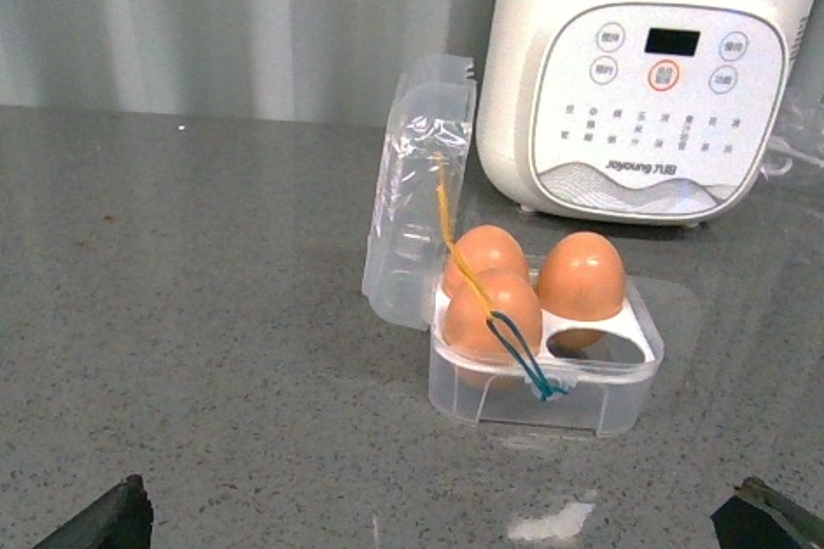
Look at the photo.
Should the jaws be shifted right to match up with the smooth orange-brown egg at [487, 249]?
Yep
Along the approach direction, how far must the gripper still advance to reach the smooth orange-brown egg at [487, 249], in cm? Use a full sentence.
The remaining forward travel before the fingers are even with the smooth orange-brown egg at [487, 249] is 22.5 centimetres.
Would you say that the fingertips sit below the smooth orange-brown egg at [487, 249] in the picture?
Yep.
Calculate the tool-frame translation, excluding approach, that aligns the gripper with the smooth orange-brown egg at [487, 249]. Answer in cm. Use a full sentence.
To line the gripper up with the smooth orange-brown egg at [487, 249] in its own frame, it should move 4.4 centimetres to the right and 4.8 centimetres down.
